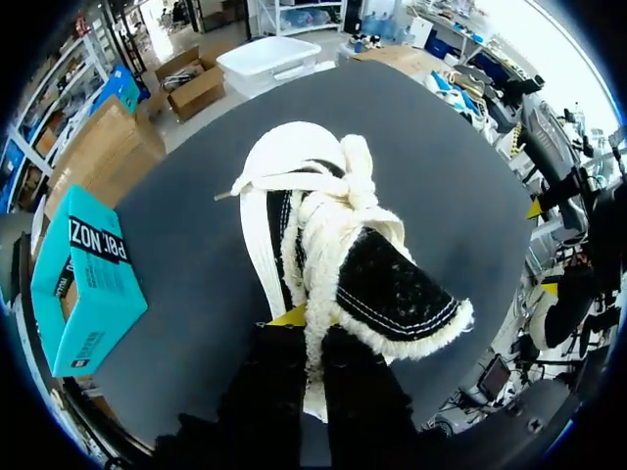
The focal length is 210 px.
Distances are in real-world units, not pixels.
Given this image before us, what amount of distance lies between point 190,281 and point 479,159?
0.631 meters

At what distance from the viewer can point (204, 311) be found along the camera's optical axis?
24.6 cm

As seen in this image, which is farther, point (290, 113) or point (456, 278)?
point (290, 113)

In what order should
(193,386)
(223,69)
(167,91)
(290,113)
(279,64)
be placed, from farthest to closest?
(167,91) > (223,69) > (279,64) > (290,113) > (193,386)

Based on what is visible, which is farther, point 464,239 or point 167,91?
point 167,91

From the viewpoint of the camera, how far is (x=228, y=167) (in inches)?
12.52

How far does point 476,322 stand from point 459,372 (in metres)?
0.090

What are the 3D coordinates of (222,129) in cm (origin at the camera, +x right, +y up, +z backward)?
(-18.4, 20.1, -34.8)

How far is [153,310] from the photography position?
0.783 feet

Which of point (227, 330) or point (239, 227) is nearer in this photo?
point (227, 330)

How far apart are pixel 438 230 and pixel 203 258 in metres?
0.365

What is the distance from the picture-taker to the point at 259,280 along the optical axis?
0.264 meters

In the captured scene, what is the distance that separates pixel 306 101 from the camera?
1.235ft

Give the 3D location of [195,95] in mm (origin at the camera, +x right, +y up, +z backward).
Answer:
(-897, 1012, -1109)

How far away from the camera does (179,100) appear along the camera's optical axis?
1.080 m

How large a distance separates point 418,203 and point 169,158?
47.8 centimetres

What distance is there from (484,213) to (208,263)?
49.6 centimetres

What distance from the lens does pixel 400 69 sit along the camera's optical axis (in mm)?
822

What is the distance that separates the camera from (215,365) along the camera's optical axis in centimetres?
22.1

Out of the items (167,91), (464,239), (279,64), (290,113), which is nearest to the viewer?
(464,239)

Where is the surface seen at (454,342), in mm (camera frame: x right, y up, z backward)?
(217, -175, -235)

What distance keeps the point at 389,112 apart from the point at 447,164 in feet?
0.544

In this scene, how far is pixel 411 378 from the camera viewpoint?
0.722 feet
